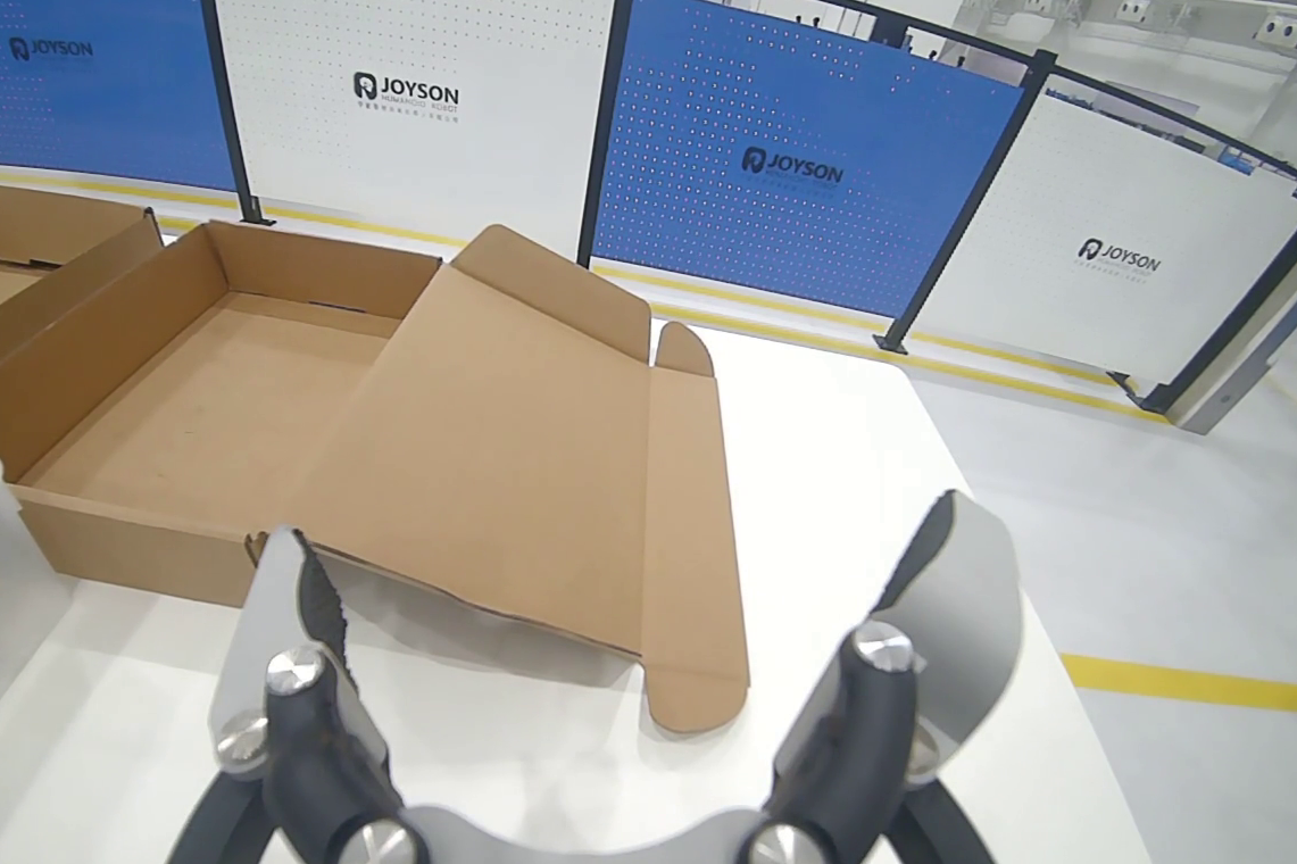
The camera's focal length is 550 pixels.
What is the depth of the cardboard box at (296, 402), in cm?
36.8
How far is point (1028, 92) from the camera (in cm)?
174.3
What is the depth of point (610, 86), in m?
1.914
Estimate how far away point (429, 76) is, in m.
1.935
